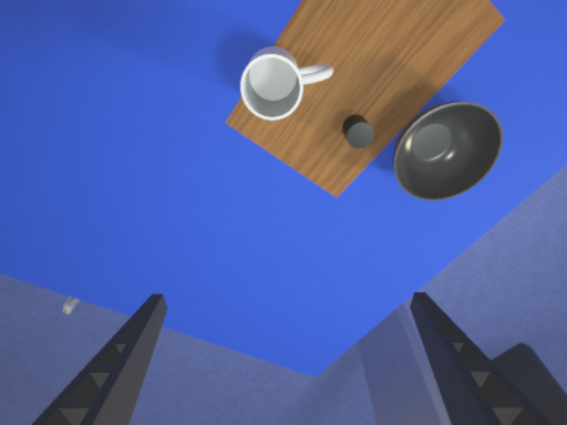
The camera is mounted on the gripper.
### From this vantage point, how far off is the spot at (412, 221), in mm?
Estimated at 519mm.

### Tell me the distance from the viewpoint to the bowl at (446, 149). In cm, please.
Around 44.5cm.

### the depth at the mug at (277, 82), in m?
I'd estimate 0.393m.

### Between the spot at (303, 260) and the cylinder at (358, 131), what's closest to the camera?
The cylinder at (358, 131).

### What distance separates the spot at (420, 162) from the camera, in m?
Its depth is about 0.454m.

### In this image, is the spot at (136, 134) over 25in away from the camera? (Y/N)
N

